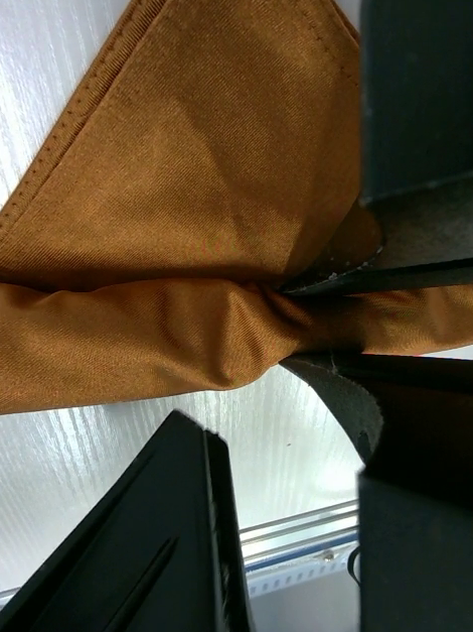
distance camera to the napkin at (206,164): 110 millimetres
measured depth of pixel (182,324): 121 millimetres
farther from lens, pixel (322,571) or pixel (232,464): Pixel (322,571)
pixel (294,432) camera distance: 213 millimetres
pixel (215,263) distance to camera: 130 millimetres
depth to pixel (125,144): 103 millimetres
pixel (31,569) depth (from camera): 230 millimetres
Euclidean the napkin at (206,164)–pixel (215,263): 32 millimetres
